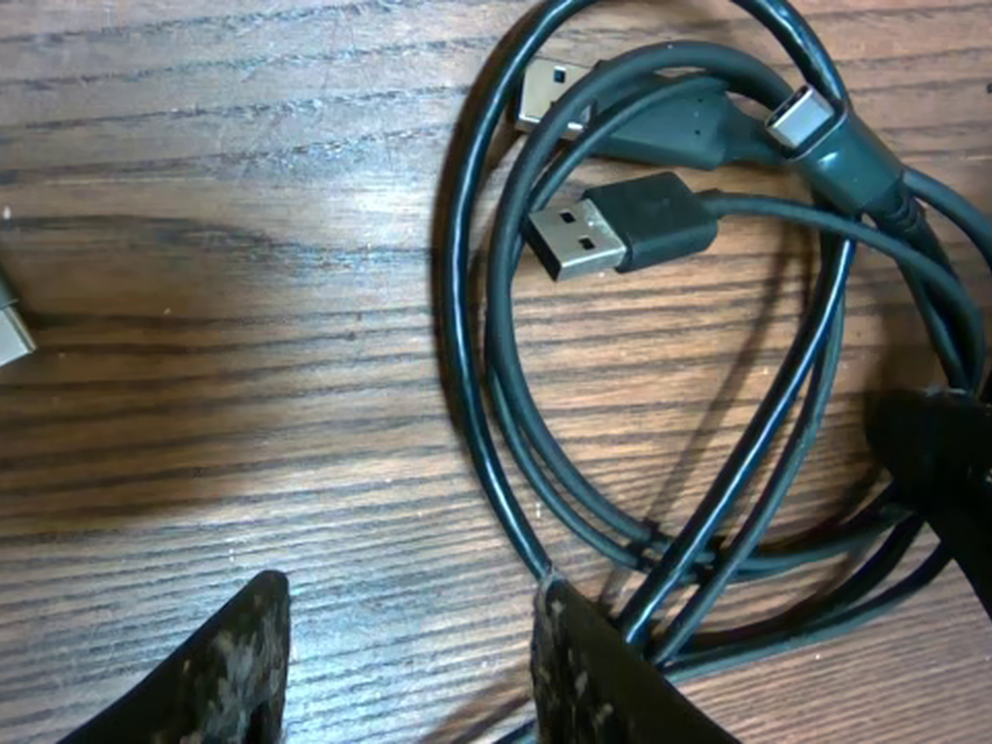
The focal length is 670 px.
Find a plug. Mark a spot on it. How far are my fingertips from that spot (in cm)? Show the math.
Where the fingertips would meet: pixel (414, 611), depth ≈ 9.5 cm
Plug: pixel (637, 224), depth ≈ 11.8 cm
Ahead = object depth - fingertip depth = 11.8 - 9.5 = 2.3 cm
Right of the fingertips ≈ 3.9 cm
Down from the fingertips ≈ -6.0 cm
Straight-line distance = √(ahead² + right² + down²) = √(2.3² + 3.9² + (-6.0)²) = 7.5 cm
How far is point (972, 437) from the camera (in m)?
0.132
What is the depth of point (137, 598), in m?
0.113
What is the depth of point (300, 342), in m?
0.114
